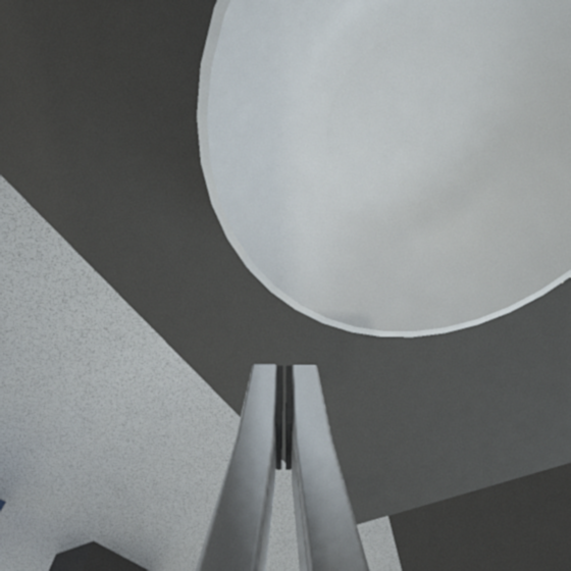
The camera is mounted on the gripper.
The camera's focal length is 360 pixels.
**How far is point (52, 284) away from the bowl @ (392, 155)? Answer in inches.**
47.1in

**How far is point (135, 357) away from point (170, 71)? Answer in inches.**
49.3in

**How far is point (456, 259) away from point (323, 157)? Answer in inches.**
3.0in

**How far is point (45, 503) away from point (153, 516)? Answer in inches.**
20.0in

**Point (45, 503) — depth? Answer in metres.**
1.728m

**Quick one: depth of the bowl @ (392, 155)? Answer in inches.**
6.1in

